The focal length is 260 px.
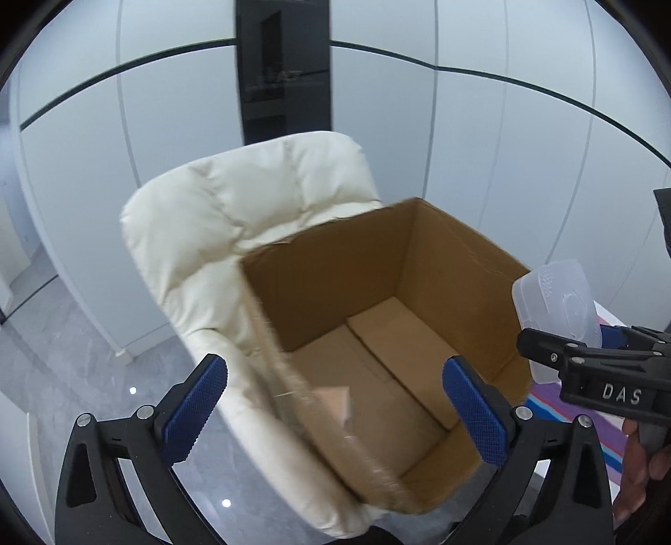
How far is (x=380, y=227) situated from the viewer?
0.363m

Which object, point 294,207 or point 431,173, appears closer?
point 294,207

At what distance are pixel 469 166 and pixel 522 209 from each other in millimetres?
389

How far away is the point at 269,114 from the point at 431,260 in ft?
2.464

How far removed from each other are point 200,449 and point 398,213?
86.6cm

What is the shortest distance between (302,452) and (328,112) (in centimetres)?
106.2

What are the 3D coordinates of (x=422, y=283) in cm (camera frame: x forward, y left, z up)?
(44.3, -15.9, 0.0)

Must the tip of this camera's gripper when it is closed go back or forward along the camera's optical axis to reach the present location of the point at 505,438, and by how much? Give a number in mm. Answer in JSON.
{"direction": "back", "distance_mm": 78}

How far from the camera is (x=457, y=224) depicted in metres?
0.335

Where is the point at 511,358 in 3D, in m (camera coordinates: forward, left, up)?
(0.319, -0.275, -0.117)

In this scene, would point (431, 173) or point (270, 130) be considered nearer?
point (270, 130)

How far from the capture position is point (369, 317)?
468mm

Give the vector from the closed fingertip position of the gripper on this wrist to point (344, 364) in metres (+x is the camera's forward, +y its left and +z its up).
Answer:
(0.274, -0.018, -0.097)

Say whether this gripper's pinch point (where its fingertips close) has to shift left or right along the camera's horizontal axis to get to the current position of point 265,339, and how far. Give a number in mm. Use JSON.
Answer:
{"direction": "left", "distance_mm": 58}

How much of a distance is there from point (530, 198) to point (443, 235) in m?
1.104

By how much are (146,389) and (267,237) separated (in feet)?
2.740

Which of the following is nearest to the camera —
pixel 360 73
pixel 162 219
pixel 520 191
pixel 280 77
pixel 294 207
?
pixel 162 219

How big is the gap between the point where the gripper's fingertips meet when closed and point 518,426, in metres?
0.095

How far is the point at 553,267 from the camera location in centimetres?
13.3

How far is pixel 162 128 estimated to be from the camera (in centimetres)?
53.8

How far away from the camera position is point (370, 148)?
1.090 meters

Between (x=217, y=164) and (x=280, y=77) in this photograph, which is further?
(x=280, y=77)

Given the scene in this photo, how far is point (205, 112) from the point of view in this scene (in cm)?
59.5

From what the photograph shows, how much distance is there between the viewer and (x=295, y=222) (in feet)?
1.692

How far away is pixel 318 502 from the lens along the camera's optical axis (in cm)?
17.1

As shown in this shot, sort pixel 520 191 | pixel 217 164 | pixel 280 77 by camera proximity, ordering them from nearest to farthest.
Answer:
pixel 217 164, pixel 280 77, pixel 520 191

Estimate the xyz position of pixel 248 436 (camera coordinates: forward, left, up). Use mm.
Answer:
(217, 86, -154)
